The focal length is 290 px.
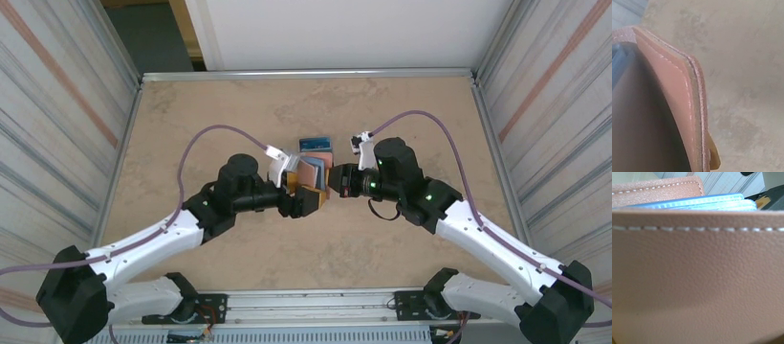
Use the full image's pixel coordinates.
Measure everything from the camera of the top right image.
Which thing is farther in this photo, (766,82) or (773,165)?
(766,82)

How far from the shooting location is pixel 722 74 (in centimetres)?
43.8

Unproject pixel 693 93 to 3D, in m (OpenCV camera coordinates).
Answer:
(-0.001, 0.002, 0.078)

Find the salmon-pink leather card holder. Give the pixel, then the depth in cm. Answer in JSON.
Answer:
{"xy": [668, 85], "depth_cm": 9.6}

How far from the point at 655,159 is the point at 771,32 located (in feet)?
1.091

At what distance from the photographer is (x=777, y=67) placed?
370mm

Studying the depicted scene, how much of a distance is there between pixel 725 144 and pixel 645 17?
1.360 ft

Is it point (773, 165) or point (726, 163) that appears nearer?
point (773, 165)

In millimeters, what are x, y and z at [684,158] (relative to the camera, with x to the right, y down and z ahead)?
(-5, 28, 110)

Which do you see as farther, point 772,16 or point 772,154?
point 772,16

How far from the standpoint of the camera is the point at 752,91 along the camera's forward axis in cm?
38.8

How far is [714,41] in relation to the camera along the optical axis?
47.7 centimetres

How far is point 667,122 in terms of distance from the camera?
10.8cm

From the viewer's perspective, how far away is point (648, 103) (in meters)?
0.104

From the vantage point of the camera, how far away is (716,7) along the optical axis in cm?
50.4

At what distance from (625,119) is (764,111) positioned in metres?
0.289

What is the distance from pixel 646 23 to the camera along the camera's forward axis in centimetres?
67.1

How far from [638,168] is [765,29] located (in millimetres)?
348
